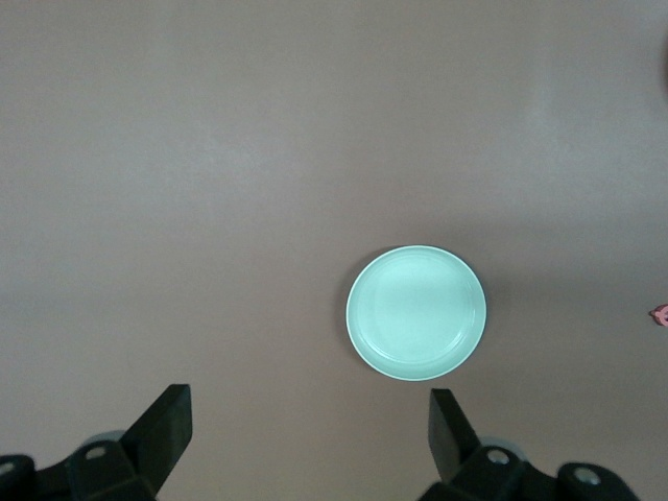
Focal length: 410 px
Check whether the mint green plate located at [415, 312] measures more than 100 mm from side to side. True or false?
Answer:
true
